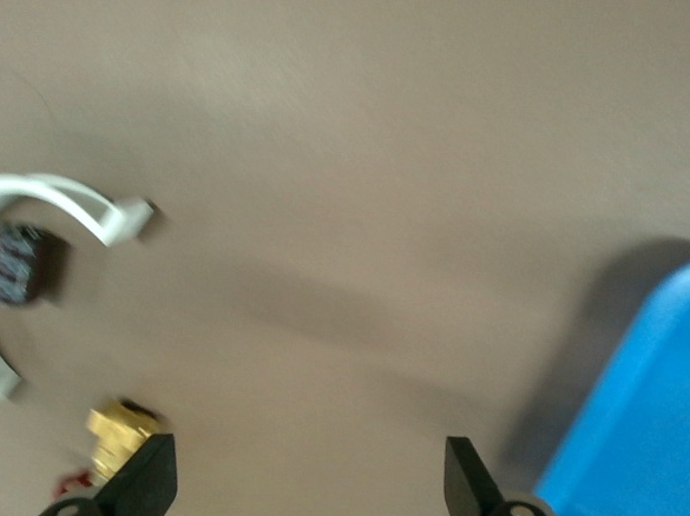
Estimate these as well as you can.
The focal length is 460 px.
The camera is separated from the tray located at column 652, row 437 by 23.9 cm.
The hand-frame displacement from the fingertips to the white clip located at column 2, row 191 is 19.3 cm to the left, 11.0 cm up and 11.9 cm forward.
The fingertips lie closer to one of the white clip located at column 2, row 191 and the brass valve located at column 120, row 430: the brass valve.
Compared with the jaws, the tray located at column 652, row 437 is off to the right.
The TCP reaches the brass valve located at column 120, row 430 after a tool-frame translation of 12.8 cm to the left, 4.0 cm down and 12.1 cm forward.
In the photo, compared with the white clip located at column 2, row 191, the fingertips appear lower.
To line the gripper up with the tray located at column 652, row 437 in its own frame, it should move 17.6 cm to the right and 2.3 cm down.
